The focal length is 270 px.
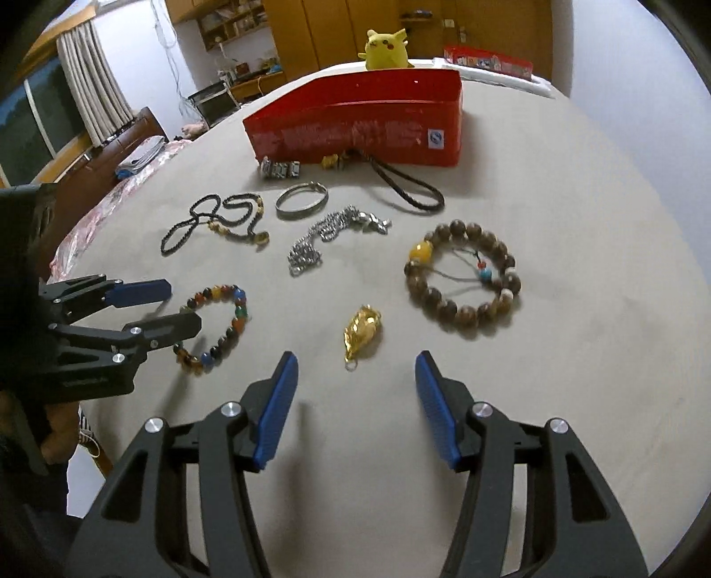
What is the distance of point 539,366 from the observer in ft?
0.382

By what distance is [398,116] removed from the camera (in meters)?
0.210

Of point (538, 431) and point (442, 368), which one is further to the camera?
point (442, 368)

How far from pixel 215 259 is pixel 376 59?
744mm

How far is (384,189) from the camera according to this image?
225mm

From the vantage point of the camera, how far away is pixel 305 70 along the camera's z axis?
1.788m

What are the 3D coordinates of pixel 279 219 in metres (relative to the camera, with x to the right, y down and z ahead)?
(-0.066, -0.061, 0.223)

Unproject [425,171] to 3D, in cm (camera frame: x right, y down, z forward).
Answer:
(6.5, -11.3, 23.5)

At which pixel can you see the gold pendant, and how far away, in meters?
(362, 331), 0.139 meters

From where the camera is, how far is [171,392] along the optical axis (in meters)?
0.140

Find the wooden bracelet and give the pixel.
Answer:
(462, 311)

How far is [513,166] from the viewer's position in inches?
8.96

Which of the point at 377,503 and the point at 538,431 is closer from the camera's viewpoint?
the point at 538,431

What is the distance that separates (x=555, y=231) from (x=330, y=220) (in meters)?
0.180

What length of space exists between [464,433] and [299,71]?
2.700 meters

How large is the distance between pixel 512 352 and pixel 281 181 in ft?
0.874

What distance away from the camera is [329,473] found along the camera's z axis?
10.5 centimetres

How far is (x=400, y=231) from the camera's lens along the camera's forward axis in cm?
19.0

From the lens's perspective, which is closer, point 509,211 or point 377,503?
point 377,503
